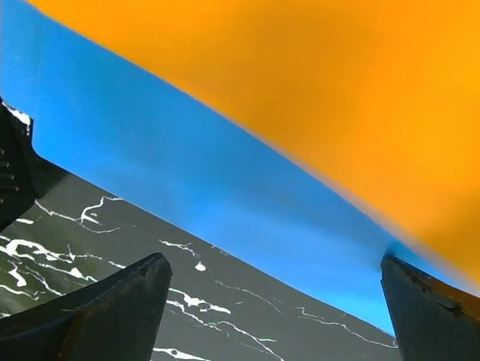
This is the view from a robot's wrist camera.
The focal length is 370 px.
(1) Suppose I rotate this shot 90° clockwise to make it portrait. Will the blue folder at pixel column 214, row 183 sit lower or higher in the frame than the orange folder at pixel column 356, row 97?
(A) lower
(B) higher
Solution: (B) higher
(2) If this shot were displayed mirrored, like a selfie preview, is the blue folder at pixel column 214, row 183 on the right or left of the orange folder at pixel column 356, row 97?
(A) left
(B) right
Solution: (B) right
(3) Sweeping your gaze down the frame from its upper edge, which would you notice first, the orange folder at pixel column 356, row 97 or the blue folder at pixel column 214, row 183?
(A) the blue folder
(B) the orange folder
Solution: (B) the orange folder
